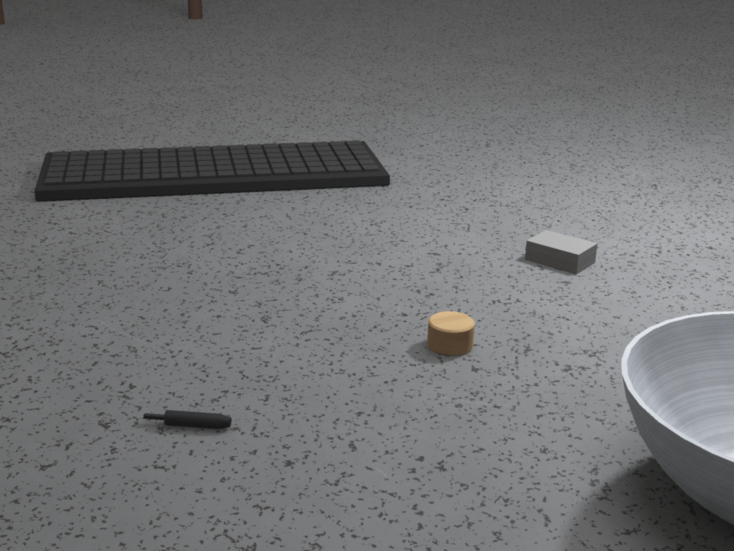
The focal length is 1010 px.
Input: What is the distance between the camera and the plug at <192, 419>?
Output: Approx. 614 mm
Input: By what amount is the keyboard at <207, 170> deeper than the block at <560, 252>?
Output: Approx. 190 mm
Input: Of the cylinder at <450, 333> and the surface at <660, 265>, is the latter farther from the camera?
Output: Yep
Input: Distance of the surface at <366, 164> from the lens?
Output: Approx. 1078 mm
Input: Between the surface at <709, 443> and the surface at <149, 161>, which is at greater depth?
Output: The surface at <149, 161>
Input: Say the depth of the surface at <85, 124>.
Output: Approx. 1269 mm
